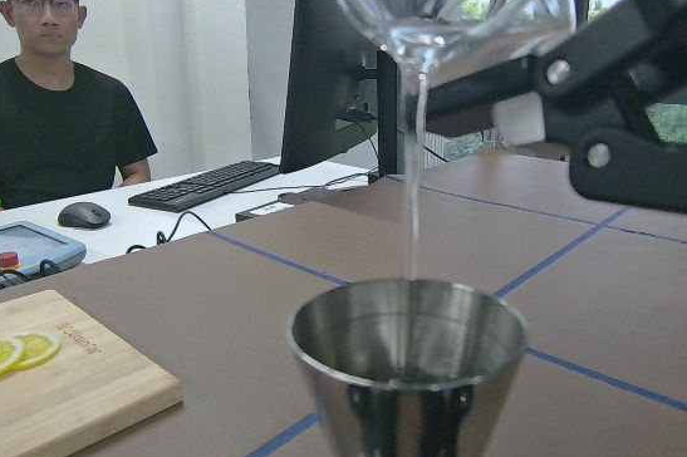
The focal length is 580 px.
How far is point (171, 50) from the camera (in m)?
2.521
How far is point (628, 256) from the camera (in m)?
0.733
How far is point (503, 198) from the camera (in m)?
0.983
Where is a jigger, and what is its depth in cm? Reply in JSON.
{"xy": [408, 360], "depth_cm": 15.8}
